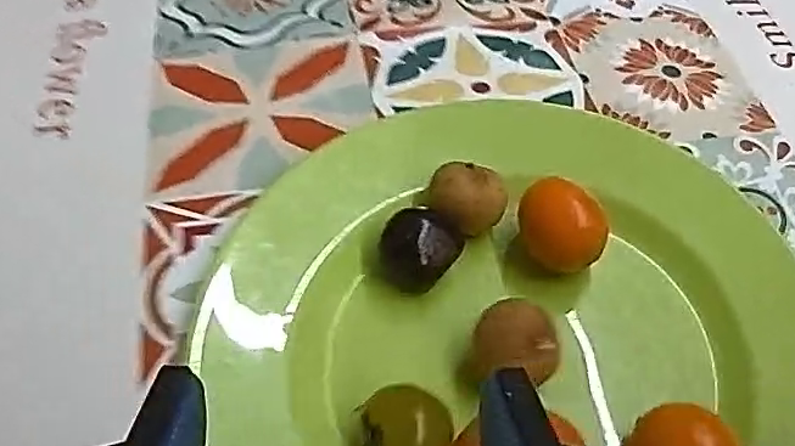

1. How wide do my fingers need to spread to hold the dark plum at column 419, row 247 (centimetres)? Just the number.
2.6
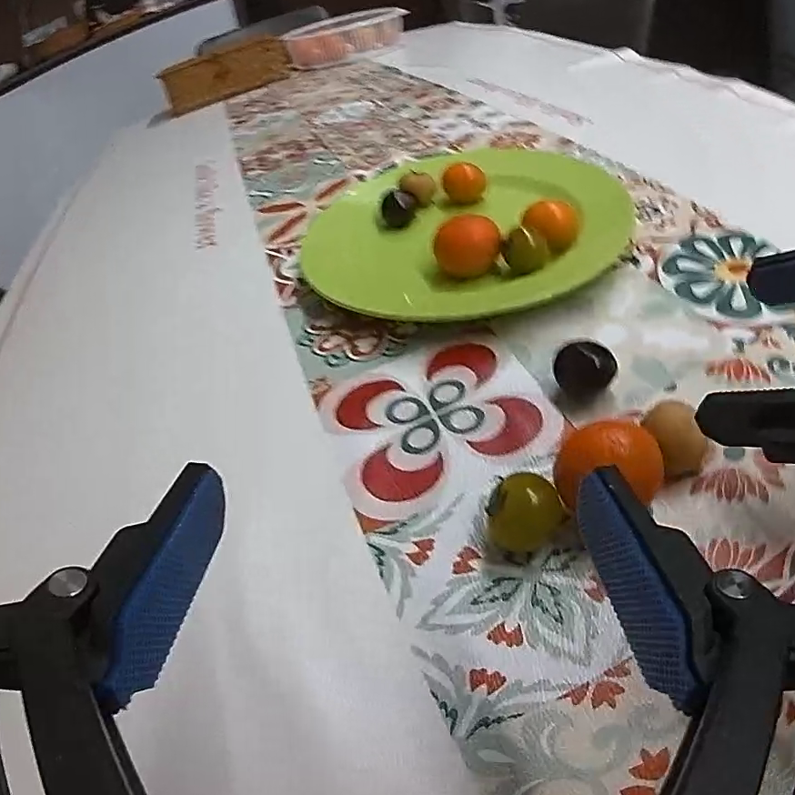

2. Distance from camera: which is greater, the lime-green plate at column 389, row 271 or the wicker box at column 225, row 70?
wicker box
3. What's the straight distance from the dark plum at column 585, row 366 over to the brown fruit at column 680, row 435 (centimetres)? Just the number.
5.5
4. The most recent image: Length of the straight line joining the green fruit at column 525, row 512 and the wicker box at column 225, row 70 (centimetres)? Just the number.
106.1
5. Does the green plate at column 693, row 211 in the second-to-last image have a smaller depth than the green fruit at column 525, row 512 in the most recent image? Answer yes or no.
no
